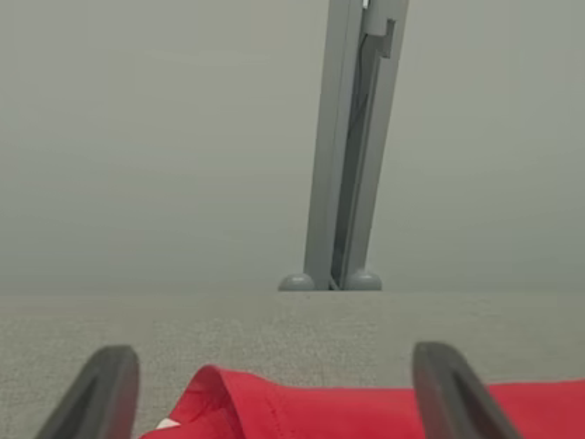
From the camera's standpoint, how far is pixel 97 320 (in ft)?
1.305

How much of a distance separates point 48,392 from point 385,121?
48.4 cm

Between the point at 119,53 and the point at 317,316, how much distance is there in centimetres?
35.5

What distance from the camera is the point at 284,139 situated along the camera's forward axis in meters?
0.700

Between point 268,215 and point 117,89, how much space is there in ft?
0.632

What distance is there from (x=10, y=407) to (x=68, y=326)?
0.289 feet

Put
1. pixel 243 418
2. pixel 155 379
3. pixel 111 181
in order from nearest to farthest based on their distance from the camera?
pixel 243 418 → pixel 155 379 → pixel 111 181

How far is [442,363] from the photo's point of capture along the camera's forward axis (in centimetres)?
9.8

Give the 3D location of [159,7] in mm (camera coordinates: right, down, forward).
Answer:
(-118, -186, 641)

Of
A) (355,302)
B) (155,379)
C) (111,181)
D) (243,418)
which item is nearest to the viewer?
(243,418)

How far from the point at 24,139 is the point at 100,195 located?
87 mm

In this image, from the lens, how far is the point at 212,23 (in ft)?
2.137

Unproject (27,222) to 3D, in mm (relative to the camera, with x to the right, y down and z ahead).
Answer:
(-268, 3, 701)

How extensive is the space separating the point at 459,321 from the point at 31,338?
25.2 centimetres

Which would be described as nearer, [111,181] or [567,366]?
[567,366]

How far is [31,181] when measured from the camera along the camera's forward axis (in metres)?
0.686

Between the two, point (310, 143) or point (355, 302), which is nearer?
point (355, 302)

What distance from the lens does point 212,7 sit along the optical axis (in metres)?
0.646

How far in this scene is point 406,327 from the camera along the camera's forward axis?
410 mm

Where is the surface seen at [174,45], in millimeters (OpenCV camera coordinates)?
(-107, -157, 655)

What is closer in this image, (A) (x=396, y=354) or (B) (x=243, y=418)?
(B) (x=243, y=418)

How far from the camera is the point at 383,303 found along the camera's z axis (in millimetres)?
444

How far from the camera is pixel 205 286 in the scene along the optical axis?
29.54 inches
